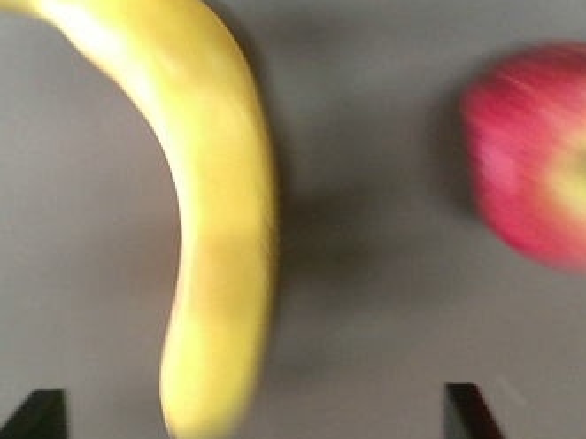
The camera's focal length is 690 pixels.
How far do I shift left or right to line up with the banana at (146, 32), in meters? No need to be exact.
0.04 m to the left
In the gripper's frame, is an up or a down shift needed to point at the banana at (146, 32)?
up
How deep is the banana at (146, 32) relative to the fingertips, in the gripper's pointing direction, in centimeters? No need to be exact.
6 cm
